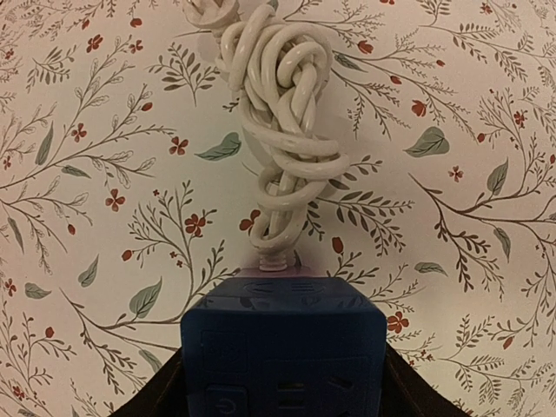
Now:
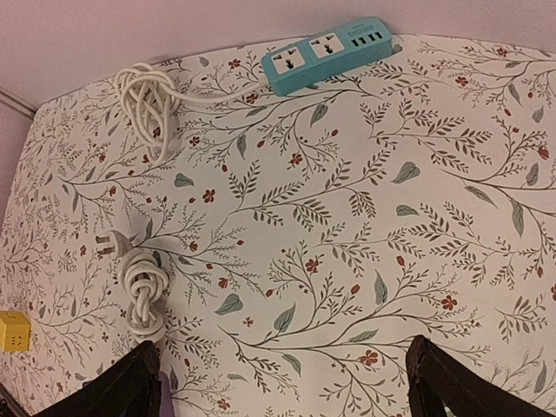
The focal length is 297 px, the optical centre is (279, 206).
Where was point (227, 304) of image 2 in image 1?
[426, 141]
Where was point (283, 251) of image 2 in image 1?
[491, 91]
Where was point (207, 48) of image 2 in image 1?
out of view
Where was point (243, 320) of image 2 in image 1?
[450, 170]
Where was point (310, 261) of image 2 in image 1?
[517, 113]
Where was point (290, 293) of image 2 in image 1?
[502, 144]
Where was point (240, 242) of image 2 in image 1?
[440, 63]
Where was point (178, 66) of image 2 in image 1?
out of view
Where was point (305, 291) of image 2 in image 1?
[516, 146]
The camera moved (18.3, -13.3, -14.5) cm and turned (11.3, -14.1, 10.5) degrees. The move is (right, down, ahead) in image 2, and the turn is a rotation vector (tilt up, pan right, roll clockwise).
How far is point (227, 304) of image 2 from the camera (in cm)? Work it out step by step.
Same point in image 1: (426, 141)
Lens distortion: too large to triangulate
Depth by eye ≈ 29.7 cm
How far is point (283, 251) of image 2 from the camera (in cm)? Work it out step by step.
Same point in image 1: (491, 91)
Lens distortion: too large to triangulate
Depth by eye ≈ 29.5 cm
